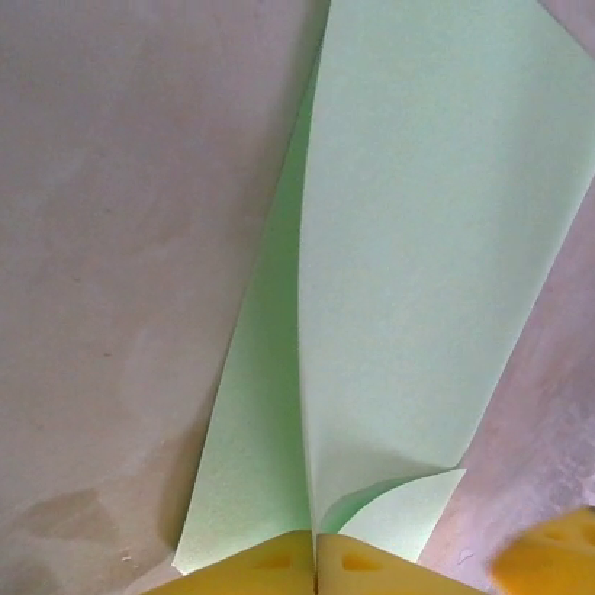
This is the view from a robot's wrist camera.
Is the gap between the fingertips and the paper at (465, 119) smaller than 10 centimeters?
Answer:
Yes.
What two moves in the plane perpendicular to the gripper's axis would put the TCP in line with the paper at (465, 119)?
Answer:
2.5 centimeters to the right, 6.5 centimeters up.
